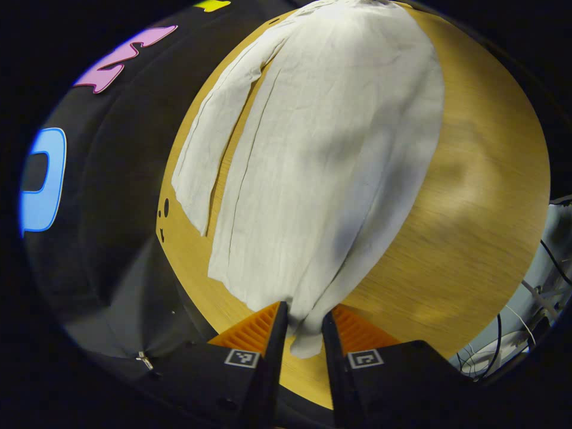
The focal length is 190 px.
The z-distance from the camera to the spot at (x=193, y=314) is 51 cm.
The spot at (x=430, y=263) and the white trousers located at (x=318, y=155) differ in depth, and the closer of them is the spot at (x=430, y=263).
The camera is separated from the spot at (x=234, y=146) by 24 cm.
